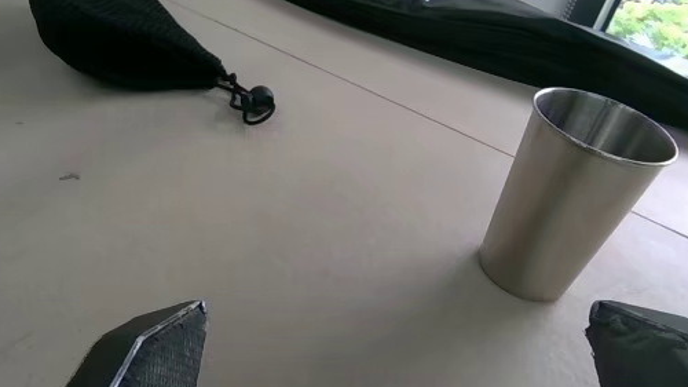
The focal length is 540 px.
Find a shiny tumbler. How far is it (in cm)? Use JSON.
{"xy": [575, 190], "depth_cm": 20.2}
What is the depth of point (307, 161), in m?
0.289
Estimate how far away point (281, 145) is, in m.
0.296
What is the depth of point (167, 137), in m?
0.278
